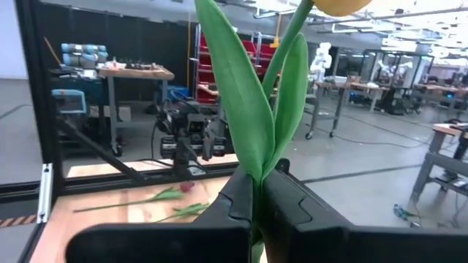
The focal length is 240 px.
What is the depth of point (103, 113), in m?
2.640
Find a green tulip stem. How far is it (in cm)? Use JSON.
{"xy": [287, 39], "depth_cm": 9.6}
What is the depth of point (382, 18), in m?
4.859
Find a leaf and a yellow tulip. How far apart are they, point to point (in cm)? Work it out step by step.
Leaf: at (249, 114), depth ≈ 9.1 cm
Yellow tulip: at (338, 11), depth ≈ 9.8 cm
Offset in the image plane ≈ 5.8 cm
Depth offset = 9.8 - 9.1 = 0.7 cm
Distance = √(offset in the image plane² + depth offset²) = √(5.8² + 0.7²) = 5.8 cm
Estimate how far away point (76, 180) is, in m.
0.732
